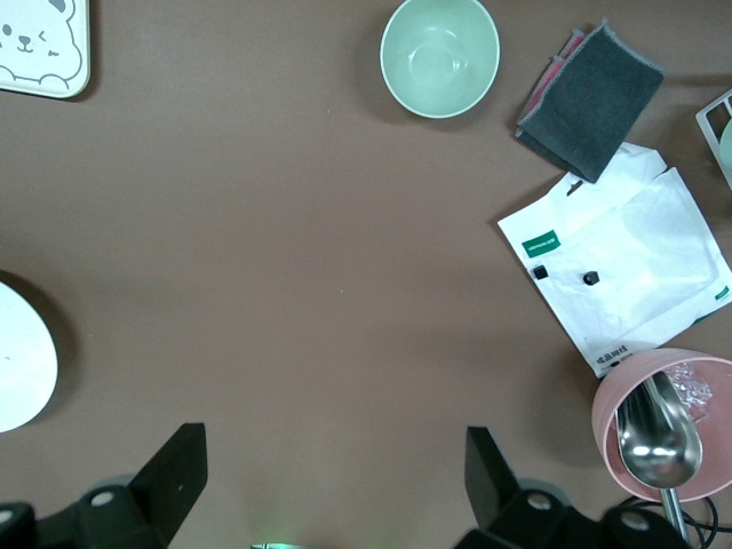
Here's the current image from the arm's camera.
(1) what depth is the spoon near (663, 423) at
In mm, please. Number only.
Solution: 547
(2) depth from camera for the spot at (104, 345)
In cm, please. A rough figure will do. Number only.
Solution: 57
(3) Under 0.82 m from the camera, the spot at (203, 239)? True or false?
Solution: true
